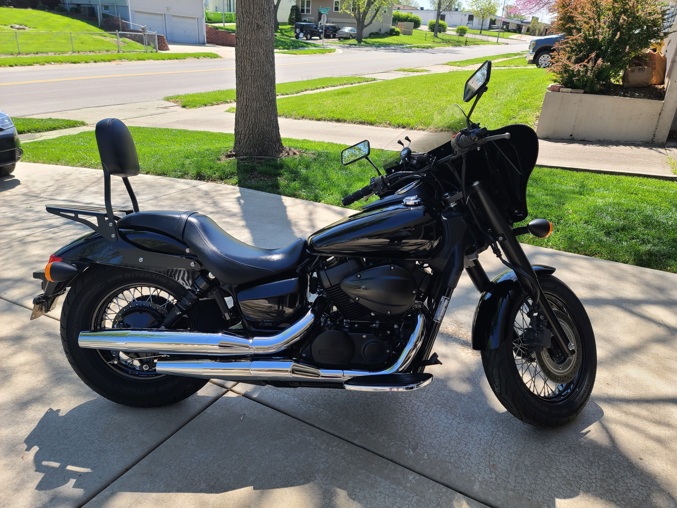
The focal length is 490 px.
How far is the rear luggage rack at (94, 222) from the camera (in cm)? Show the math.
Edges: (46, 205), (133, 212)
Real size ≈ 33.9 cm
Apparent size = √((133 − 46)² + (212 − 205)²) = 87 px
Distance = focal length × real size / apparent size = 490 × 33.9 / 87 = 190.9 cm
